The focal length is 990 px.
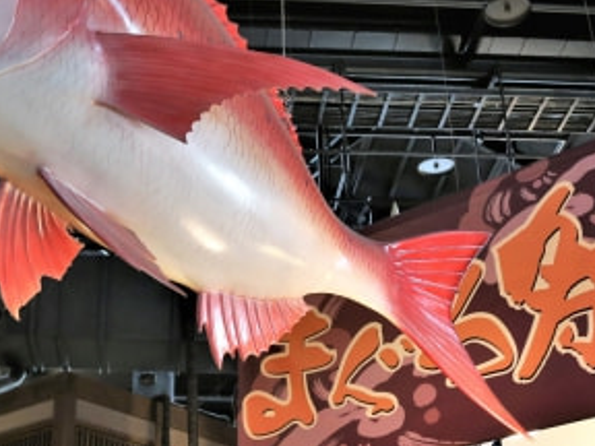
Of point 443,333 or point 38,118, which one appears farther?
point 443,333

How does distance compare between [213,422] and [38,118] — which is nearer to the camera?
[38,118]

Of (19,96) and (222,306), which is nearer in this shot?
(19,96)

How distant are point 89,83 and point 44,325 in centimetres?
994

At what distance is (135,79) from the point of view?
6.36 feet

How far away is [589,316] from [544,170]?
945mm

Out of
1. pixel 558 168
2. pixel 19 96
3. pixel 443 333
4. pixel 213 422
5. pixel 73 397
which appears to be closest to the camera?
pixel 19 96

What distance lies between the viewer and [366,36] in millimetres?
10911

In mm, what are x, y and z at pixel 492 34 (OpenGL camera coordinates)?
(2051, 2010, -10905)

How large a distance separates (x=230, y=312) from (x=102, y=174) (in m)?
0.87

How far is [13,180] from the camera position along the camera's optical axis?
2.12 metres

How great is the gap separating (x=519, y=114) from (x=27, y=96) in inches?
377

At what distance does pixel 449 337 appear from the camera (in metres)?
3.30

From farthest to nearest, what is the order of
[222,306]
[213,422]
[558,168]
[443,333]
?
[213,422] → [558,168] → [443,333] → [222,306]

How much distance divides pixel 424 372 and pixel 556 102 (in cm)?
580

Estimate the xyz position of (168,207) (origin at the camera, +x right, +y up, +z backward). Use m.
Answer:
(-0.29, 0.03, -2.22)

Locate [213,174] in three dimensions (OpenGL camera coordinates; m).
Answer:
(-0.20, 0.11, -2.32)

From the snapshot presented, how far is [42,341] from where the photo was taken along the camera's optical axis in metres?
11.5

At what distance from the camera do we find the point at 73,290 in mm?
11722

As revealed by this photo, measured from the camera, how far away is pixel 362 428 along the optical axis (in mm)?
5697

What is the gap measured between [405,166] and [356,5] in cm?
369

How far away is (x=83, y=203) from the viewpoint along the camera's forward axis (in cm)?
201

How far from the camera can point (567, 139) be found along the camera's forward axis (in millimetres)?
11668
